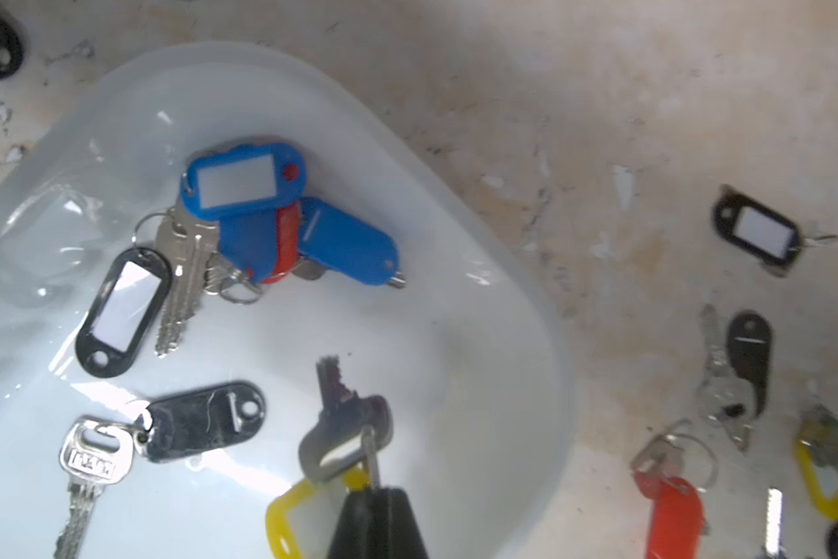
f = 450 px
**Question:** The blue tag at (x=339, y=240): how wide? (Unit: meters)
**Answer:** 0.019m

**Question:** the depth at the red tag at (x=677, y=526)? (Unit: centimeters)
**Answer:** 21.0cm

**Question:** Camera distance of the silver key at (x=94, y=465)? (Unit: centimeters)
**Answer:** 16.6cm

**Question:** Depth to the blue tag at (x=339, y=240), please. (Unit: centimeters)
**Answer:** 16.2cm

